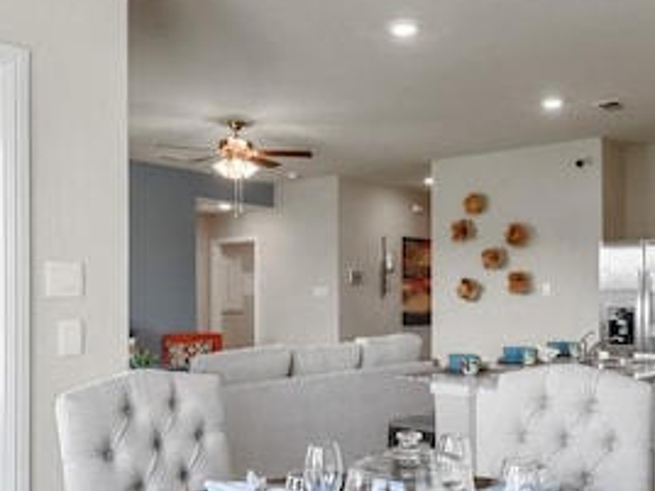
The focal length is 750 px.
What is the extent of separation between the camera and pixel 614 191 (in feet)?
22.7

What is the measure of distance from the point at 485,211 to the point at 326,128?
78.1 inches

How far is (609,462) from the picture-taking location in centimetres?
191

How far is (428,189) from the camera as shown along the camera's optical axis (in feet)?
33.4

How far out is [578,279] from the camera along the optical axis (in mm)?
6782

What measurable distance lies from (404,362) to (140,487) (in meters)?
3.31

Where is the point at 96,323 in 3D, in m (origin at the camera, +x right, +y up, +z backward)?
(-0.77, -0.27, -2.57)

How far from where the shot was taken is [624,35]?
13.6 ft

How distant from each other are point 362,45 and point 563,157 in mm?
3293

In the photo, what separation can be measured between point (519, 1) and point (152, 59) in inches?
89.9

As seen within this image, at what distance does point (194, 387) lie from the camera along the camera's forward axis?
212 centimetres

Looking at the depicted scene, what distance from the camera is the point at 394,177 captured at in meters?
9.19

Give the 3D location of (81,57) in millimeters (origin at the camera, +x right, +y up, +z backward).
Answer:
(-814, 626, -2621)

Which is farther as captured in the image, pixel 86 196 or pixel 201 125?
pixel 201 125

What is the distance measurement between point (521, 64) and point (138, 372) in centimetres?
347

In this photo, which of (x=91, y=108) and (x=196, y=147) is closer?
(x=91, y=108)

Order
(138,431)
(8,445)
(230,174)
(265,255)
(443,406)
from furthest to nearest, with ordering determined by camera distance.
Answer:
(265,255) > (230,174) > (443,406) > (8,445) > (138,431)

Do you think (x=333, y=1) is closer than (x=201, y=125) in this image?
Yes

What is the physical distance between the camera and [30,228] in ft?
7.96

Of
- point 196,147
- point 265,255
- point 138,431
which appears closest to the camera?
point 138,431

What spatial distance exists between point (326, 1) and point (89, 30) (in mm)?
1458

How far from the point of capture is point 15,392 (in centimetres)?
234

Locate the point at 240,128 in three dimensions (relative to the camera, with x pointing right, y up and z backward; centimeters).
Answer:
(-73, 100, -658)
